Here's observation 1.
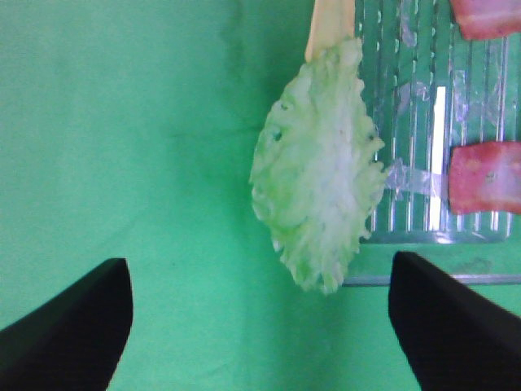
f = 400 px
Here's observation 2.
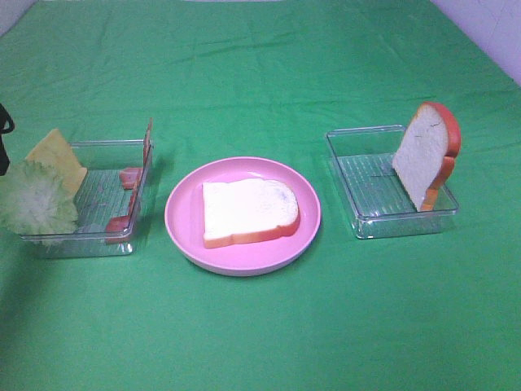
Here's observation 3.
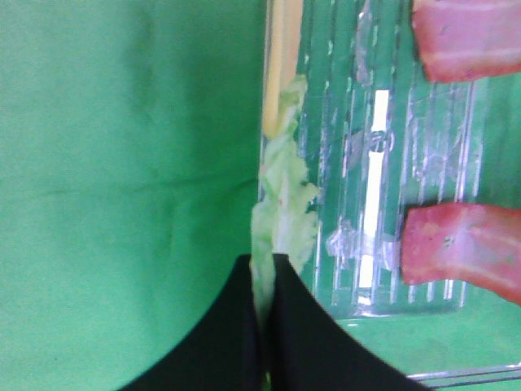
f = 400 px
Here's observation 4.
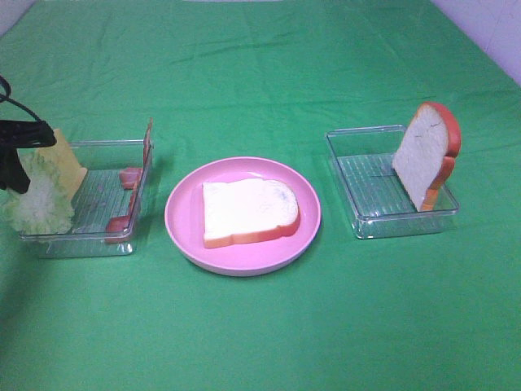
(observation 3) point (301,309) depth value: 0.086 m
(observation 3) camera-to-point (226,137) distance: 0.189 m
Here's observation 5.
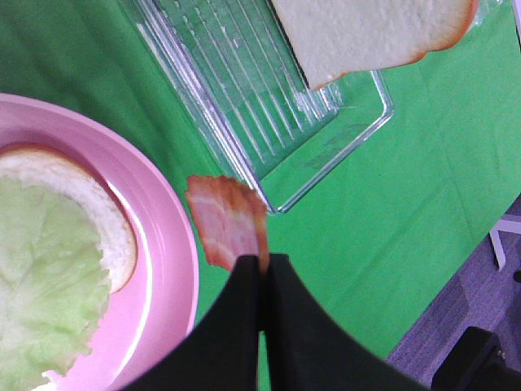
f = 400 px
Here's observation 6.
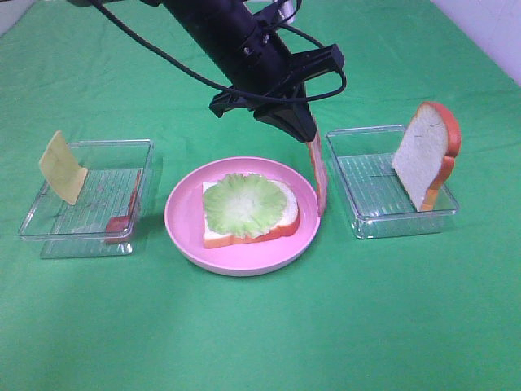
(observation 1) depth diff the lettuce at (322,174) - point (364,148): -0.046 m
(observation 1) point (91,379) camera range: 0.094 m
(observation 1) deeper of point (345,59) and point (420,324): point (345,59)
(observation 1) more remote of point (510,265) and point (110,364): point (510,265)
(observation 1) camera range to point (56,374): 0.078 m
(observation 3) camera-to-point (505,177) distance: 0.219 m
